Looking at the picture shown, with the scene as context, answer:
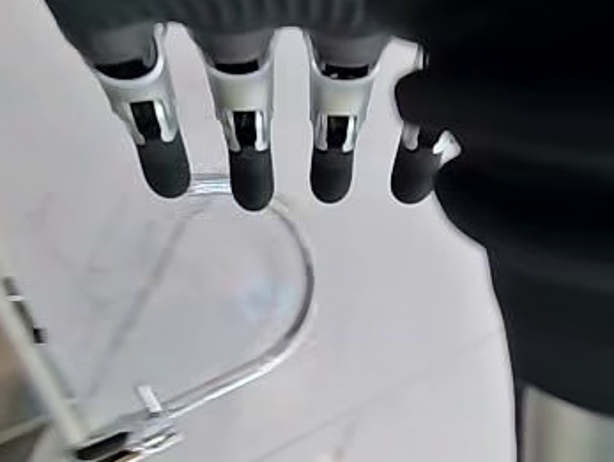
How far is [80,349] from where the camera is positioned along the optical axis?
2.062 feet

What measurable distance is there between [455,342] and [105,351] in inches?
18.20

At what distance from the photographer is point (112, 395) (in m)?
0.633

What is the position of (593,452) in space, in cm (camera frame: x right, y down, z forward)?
(3.3, 2.5, 5.9)

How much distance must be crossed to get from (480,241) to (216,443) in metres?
0.671

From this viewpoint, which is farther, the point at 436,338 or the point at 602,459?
the point at 436,338

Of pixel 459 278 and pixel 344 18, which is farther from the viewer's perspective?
pixel 459 278

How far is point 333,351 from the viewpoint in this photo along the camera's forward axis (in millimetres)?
708

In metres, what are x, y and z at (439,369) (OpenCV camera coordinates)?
(0.186, 0.195, 0.747)

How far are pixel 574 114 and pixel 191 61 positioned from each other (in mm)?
680

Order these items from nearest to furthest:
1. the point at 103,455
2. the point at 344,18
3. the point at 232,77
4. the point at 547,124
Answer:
the point at 547,124 → the point at 344,18 → the point at 232,77 → the point at 103,455

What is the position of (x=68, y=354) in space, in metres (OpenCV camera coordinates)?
(-0.275, 0.143, 0.624)

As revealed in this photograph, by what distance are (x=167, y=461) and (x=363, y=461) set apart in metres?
0.259

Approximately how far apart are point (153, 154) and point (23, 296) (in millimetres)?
533

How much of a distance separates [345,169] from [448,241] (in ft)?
1.994

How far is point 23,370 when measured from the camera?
1.690 ft

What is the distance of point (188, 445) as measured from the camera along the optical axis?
2.139 ft

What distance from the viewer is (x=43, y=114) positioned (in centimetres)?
64.0

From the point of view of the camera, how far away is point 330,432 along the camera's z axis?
27.57 inches

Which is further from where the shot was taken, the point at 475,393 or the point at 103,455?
the point at 475,393

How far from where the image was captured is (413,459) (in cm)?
72.9

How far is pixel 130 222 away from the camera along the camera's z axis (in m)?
0.654

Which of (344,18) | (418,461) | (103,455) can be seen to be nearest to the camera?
(344,18)
